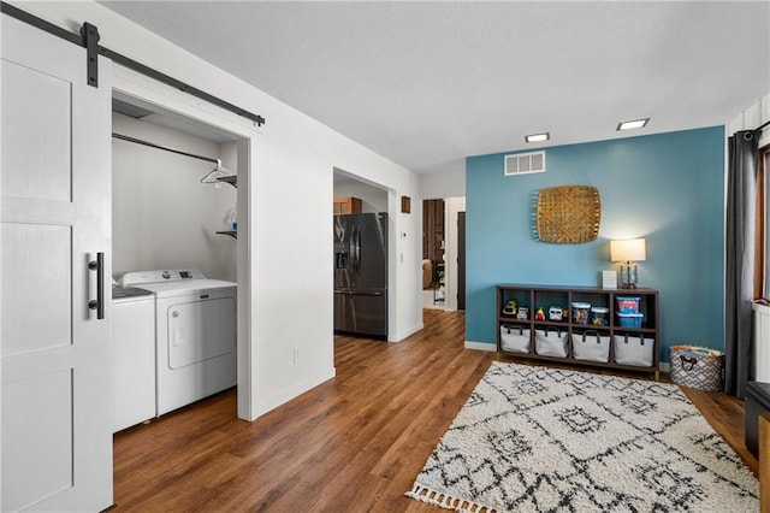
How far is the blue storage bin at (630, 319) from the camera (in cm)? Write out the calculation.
Endpoints: (618, 320), (643, 320)
Real size ≈ 26.2 cm
Size in pixels = 643 - 618 = 25 px
Focal length ≈ 360 px
Depth = focal length · real size / size in pixels = 360 · 26.2 / 25 = 377.3 cm
